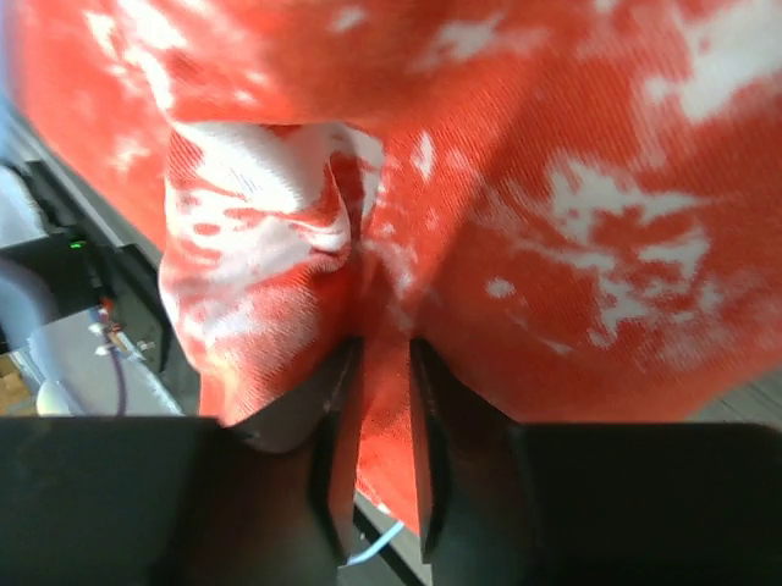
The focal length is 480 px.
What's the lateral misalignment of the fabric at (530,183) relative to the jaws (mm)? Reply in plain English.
The sideways correction needed to align the end effector with the fabric at (530,183) is 30 mm right.

